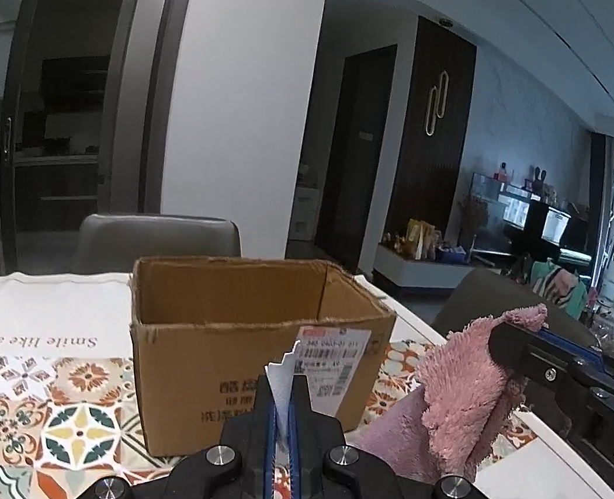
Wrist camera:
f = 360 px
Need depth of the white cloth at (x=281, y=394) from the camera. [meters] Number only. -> 0.113
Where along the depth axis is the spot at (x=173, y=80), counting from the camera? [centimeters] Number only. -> 129.3
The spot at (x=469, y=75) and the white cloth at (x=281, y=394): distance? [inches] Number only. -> 131.7
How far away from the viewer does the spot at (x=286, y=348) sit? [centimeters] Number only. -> 28.7
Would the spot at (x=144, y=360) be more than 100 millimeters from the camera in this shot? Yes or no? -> yes
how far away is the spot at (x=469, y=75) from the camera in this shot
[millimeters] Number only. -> 2667
